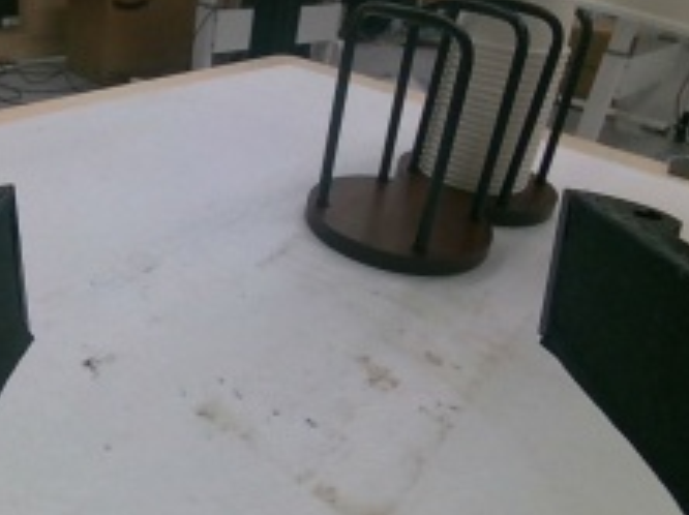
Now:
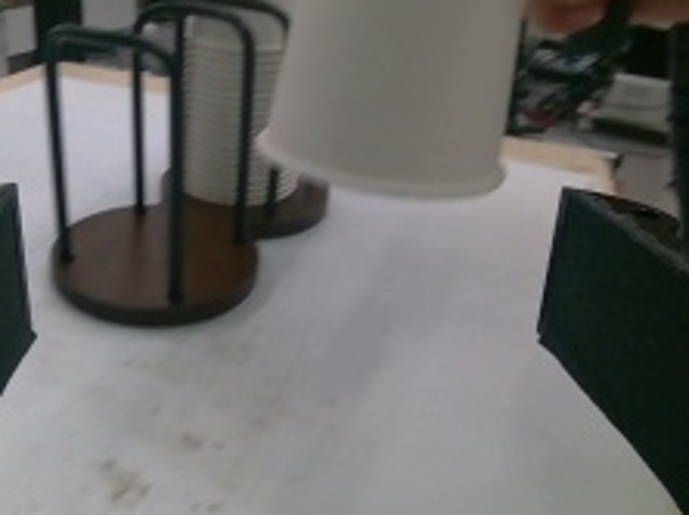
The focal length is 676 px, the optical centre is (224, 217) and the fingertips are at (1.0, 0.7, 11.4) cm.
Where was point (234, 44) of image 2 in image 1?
[508, 43]
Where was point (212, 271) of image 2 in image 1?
[450, 237]
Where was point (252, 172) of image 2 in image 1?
[499, 162]
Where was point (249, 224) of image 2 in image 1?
[484, 208]
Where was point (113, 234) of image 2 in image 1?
[360, 193]
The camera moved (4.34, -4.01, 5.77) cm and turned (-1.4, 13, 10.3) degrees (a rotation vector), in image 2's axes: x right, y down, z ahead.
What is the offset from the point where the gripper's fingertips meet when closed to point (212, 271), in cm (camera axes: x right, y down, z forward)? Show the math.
In image 1: (450, 237)
Lens distortion: small
Corrected for the turn = (450, 237) rotated by (1.4, -13, -10.3) degrees = (288, 195)
Shift in x = 288 - 212 = 76 px
Pixels from centre = 288 - 224 = 64 px
Depth = (focal length × move right - pixels from centre × move ahead) / shift = (676 × 4.34 - 64 × 5.77) / 76 = (2933.84 - 369.28) / 76 = 2564.56 / 76 = 33.7 cm
Right of the camera = (x - centre x) × depth / focal length = (212 - 224) × 33.7 / 676 = -0.6 cm
Down from the camera = (y - centre y) × depth / focal length = (271 - 217) × 33.7 / 676 = 2.7 cm
From the fingertips = (right, down, depth) - fingertips = (-0.6, 2.7, 33.7) - (1.0, 0.7, 11.4) = (-1.6, 2.0, 22.3) cm
Would closing now pinch that exact spot? no
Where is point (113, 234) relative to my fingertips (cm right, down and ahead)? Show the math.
In image 1: (360, 193)
Lens distortion: small
Corrected for the turn = (360, 193) rotated by (1.4, -13, -10.3) degrees = (198, 167)
Shift in x = 198 - 113 = 85 px
Pixels from centre = 198 - 224 = -26 px
Depth = (focal length × move right - pixels from centre × move ahead) / shift = (676 × 4.34 - (-26) × 5.77) / 85 = (2933.84 - (-150.02)) / 85 = 3083.86 / 85 = 36.3 cm
Right of the camera = (x - centre x) × depth / focal length = (113 - 224) × 36.3 / 676 = -6.0 cm
Down from the camera = (y - centre y) × depth / focal length = (234 - 217) × 36.3 / 676 = 0.9 cm
From the fingertips = (right, down, depth) - fingertips = (-6.0, 0.9, 36.3) - (1.0, 0.7, 11.4) = (-7.0, 0.2, 24.9) cm
Would closing now pinch that exact spot? no
